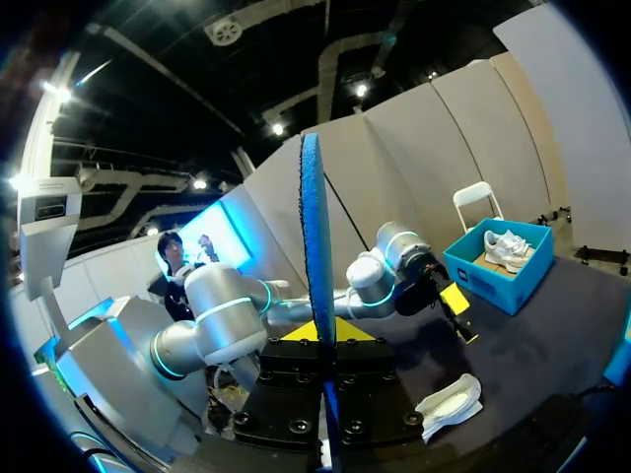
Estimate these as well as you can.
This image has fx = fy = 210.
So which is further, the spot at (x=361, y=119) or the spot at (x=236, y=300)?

the spot at (x=361, y=119)

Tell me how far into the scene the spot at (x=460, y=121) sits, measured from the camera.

4.9 feet

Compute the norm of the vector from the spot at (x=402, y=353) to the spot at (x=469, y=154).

6.5 feet

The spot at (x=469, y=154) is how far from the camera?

5.2 feet

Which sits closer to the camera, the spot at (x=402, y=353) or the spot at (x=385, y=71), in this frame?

the spot at (x=402, y=353)

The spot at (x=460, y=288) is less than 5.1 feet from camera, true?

yes

